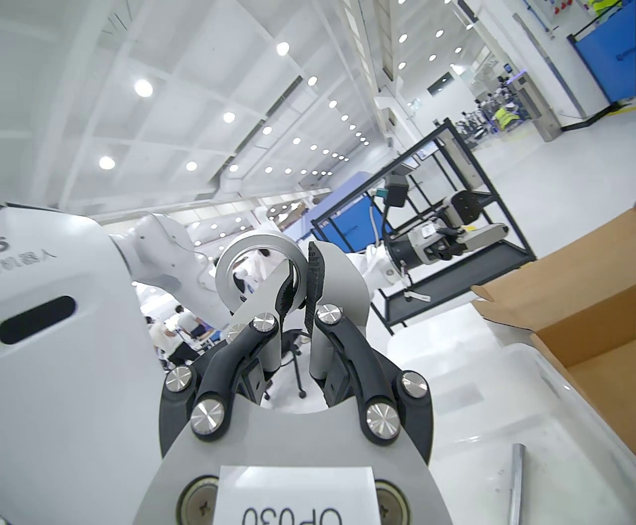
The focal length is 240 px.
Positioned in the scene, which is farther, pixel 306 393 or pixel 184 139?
pixel 184 139

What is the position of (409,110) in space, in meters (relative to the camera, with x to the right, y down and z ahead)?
(2.475, -3.363, 5.094)

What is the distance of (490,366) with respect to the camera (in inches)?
10.97

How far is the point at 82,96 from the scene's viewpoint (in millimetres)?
2475

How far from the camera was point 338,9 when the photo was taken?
3.407 m

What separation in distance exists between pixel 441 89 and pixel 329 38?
8.291ft

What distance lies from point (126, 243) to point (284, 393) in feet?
7.543

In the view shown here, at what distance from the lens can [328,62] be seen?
432.6 cm

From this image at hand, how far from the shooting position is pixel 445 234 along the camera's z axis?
33.6 cm

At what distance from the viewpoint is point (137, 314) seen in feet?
1.075

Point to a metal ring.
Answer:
[244, 248]

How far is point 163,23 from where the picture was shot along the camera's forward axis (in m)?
2.357

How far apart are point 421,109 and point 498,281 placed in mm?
6057

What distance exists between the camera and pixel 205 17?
253.8cm

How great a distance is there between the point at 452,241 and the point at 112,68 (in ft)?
11.986

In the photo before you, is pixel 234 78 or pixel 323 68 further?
pixel 323 68

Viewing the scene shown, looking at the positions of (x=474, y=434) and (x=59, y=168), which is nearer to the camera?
(x=474, y=434)

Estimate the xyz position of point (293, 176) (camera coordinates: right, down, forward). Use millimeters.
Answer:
(-165, -2096, 5964)
